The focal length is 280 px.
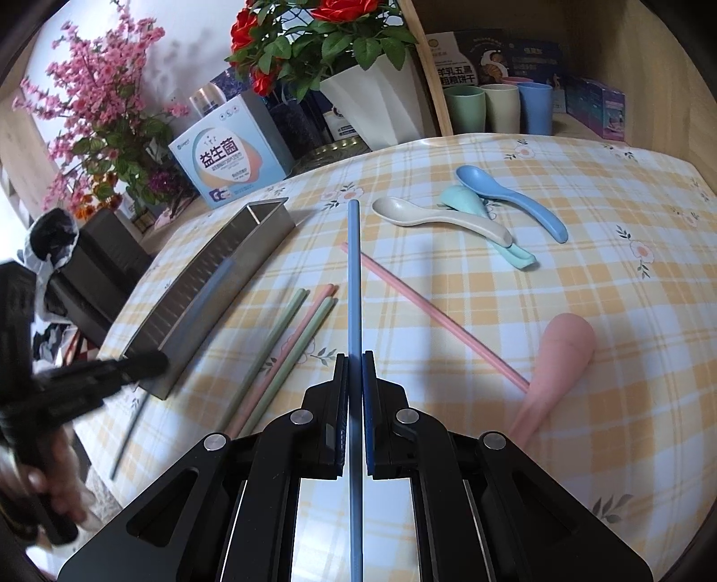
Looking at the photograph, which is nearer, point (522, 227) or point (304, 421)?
point (304, 421)

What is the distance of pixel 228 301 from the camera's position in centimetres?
29.0

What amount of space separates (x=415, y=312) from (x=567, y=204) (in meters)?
0.208

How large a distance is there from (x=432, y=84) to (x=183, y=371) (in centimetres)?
48.7

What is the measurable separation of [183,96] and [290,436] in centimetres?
112.4

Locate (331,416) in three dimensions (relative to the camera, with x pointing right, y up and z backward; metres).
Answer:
(-0.007, -0.038, -0.082)

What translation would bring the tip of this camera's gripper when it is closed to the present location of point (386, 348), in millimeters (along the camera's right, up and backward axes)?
(22, 1, -61)

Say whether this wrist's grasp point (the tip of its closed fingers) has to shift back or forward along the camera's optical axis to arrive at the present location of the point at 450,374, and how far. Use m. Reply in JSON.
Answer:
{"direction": "forward", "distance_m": 0.032}

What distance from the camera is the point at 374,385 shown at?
9.3cm

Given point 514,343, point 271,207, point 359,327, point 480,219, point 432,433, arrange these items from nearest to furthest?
1. point 432,433
2. point 359,327
3. point 514,343
4. point 480,219
5. point 271,207

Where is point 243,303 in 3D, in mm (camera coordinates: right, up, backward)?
(-120, -7, -284)

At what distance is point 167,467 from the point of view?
0.175 m

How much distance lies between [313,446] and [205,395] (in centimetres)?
19.7

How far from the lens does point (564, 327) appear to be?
13.6 centimetres

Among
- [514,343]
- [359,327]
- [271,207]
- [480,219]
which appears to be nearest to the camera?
[359,327]

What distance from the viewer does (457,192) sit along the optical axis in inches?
9.90

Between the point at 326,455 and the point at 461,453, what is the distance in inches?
1.53

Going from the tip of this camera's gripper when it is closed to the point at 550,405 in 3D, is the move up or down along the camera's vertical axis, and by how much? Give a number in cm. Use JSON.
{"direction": "down", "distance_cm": 2.6}

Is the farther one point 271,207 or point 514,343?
point 271,207

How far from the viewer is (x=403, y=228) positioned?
0.884 feet

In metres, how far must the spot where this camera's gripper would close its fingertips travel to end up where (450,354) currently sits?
0.073

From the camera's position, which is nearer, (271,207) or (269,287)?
(269,287)

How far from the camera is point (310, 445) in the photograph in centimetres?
7.2

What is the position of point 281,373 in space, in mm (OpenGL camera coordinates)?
(-55, -58, -201)

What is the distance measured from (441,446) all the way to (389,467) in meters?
0.015

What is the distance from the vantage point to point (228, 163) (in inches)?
22.09

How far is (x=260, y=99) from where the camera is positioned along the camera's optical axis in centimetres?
48.2
